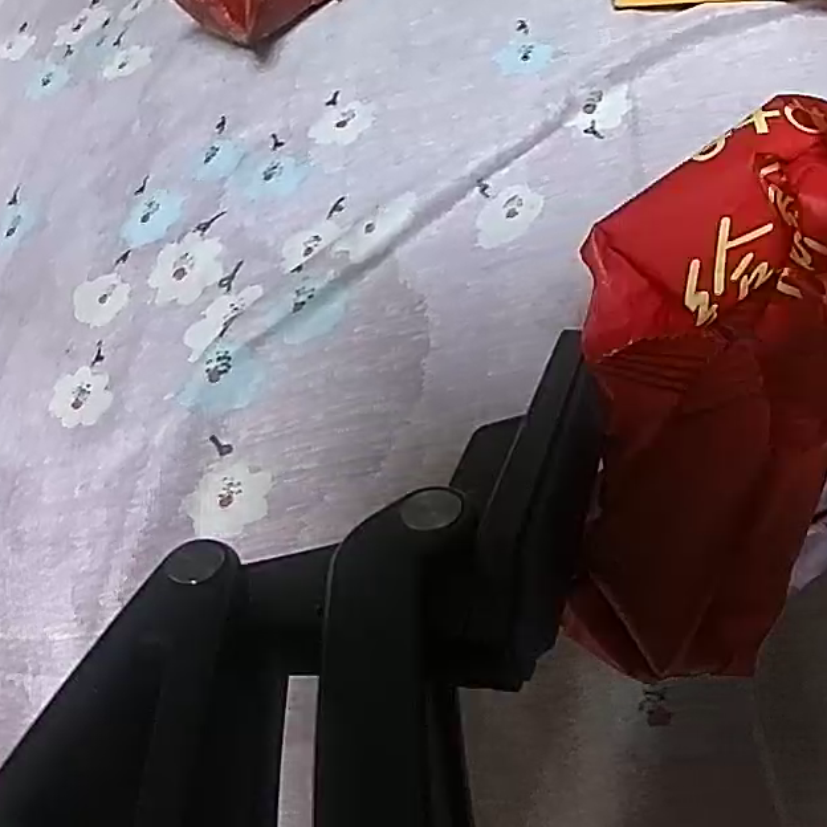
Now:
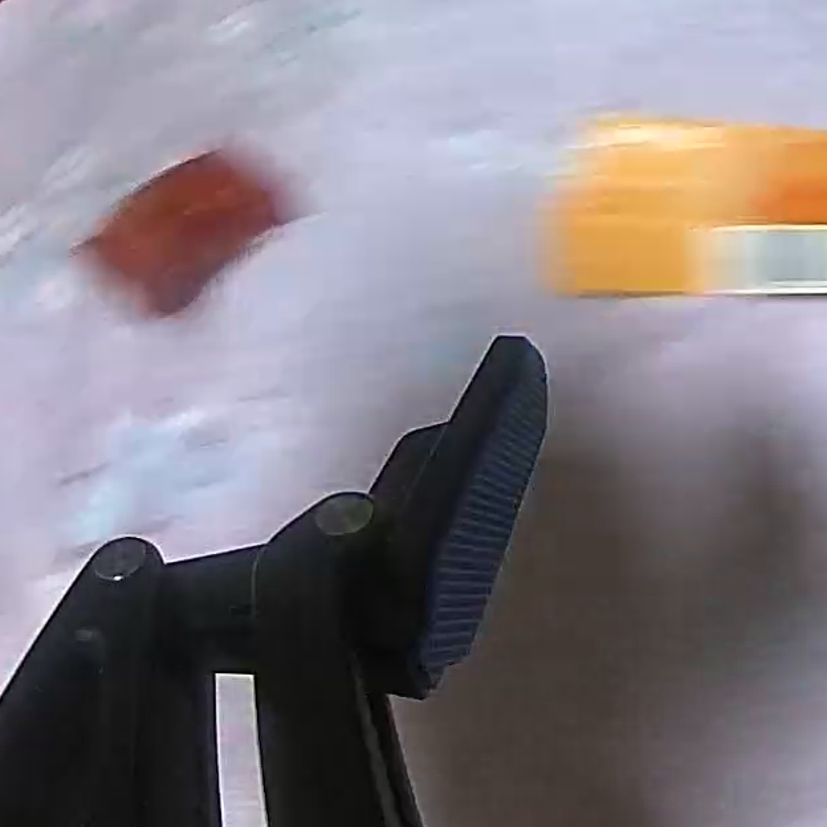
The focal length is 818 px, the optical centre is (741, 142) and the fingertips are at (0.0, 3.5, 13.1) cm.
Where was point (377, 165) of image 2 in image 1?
out of view
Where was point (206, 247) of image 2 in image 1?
out of view
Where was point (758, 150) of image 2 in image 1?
out of view
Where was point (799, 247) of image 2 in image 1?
out of view
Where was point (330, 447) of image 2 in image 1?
[399, 136]
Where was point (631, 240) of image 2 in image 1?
out of view
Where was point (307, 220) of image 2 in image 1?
out of view
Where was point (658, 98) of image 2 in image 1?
out of view
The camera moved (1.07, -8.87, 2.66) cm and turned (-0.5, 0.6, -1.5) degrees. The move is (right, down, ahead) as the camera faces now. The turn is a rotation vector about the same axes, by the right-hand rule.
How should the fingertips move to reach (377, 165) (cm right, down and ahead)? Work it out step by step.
Same point in image 1: out of view, so can't triangulate
Depth ≈ 25.7 cm
Right of the camera ≈ -12.3 cm
Down from the camera ≈ 0.8 cm
Offset = (right, down, depth) - fingertips = (-12.3, 0.8, 25.7) - (0.0, 3.5, 13.1) = (-12.3, -2.7, 12.6) cm
Would closing now pinch that exact spot? no
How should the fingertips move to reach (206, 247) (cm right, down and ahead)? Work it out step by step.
Same point in image 1: out of view, so can't triangulate
Depth ≈ 20.3 cm
Right of the camera ≈ -15.8 cm
Down from the camera ≈ 3.1 cm
Offset = (right, down, depth) - fingertips = (-15.8, 3.1, 20.3) - (0.0, 3.5, 13.1) = (-15.8, -0.4, 7.2) cm
Would closing now pinch that exact spot? no
